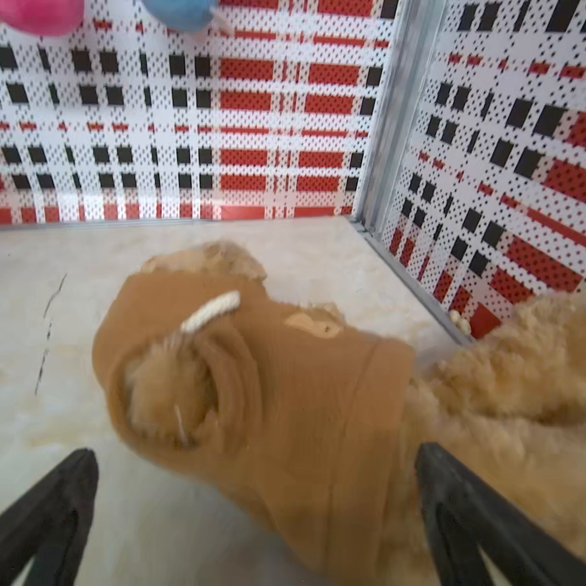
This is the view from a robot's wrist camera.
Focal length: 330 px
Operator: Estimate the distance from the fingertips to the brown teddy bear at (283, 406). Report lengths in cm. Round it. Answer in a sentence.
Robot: Distance is 3 centimetres.
